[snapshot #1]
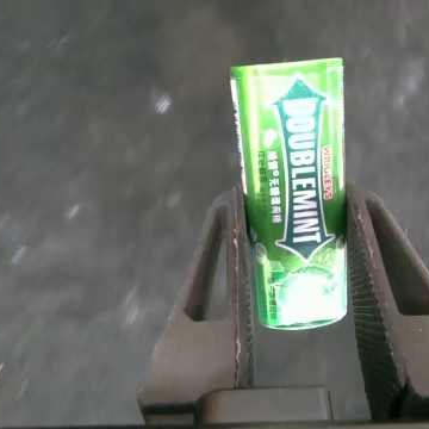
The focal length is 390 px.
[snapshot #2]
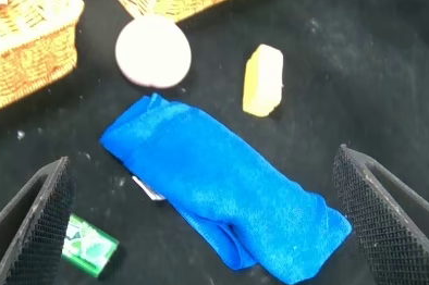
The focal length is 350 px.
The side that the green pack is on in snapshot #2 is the left.
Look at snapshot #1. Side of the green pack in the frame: right.
